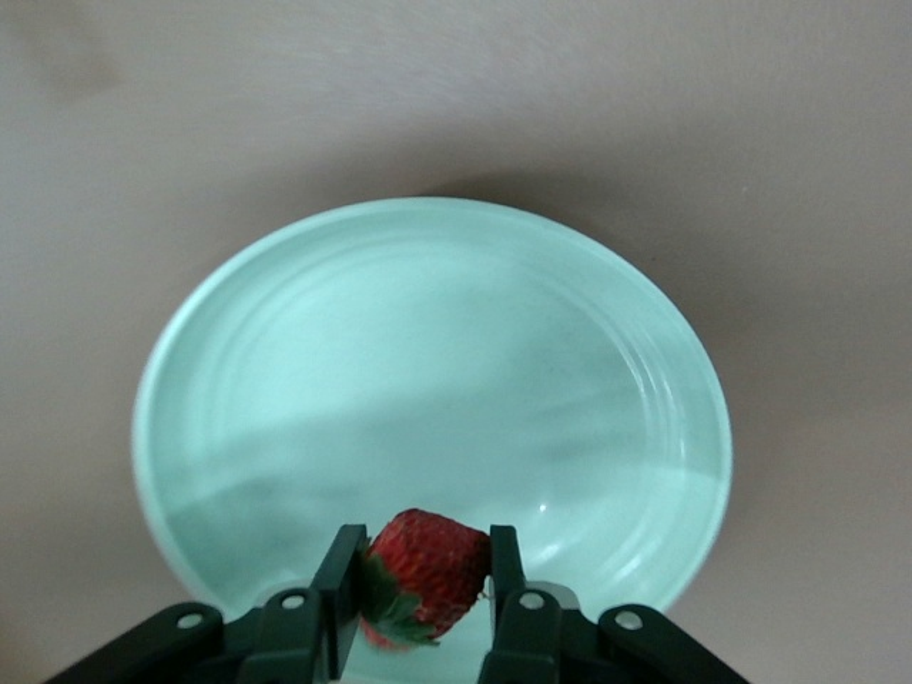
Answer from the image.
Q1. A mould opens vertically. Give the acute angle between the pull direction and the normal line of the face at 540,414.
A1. 2 deg

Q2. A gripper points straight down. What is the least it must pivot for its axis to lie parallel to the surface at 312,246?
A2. 45 deg

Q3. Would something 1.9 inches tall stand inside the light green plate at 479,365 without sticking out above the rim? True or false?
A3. false

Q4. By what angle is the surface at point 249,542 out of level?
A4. 37 deg

